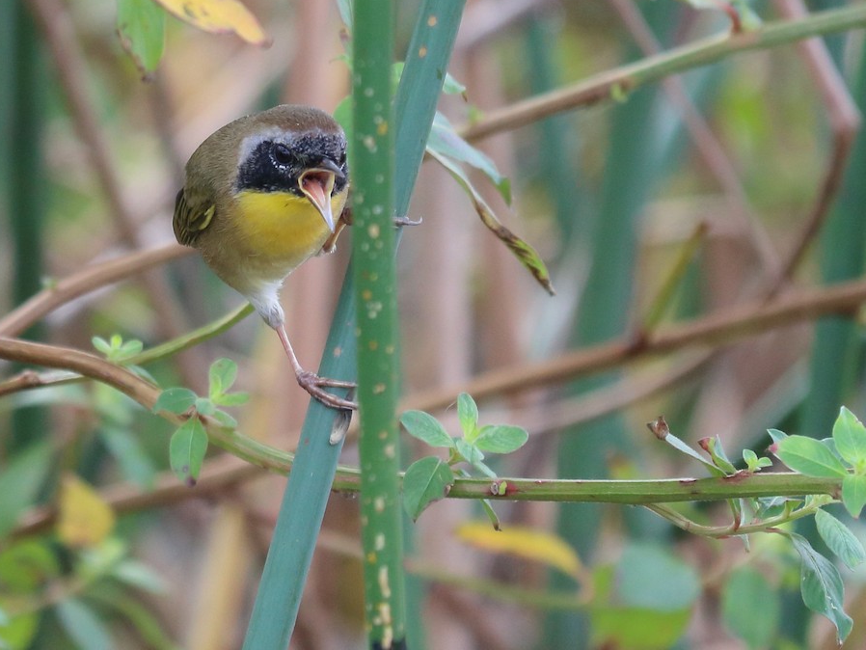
The distance separating the common yellowthroat at (x=268, y=209) and point (x=189, y=213) is roughly 0.034 m.
Checking point (x=384, y=442) against the common yellowthroat at (x=268, y=209), the one with less depth is point (x=384, y=442).
Compared with point (x=189, y=213), point (x=27, y=206) is farther from the lens by 0.131 m.
The depth of point (x=235, y=538) is 0.592 m.
